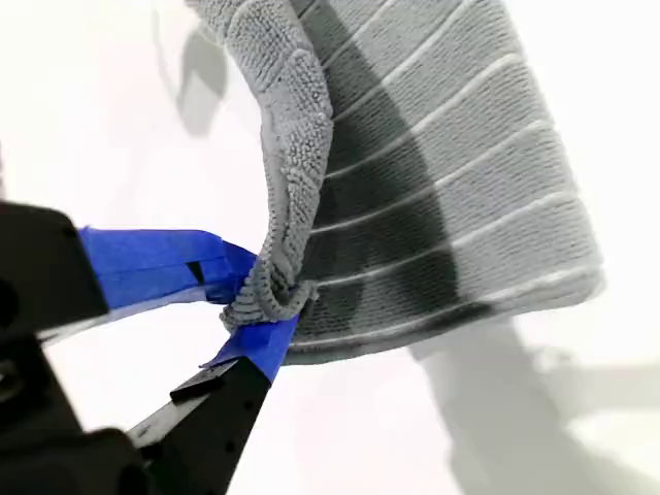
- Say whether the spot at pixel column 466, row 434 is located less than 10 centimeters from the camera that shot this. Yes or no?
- No.
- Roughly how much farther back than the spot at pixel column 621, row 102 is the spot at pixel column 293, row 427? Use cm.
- 10.4 centimeters.
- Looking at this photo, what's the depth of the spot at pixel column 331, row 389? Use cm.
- 24.4 centimeters.
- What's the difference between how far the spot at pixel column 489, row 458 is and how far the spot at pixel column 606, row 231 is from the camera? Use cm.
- 3.5 centimeters.
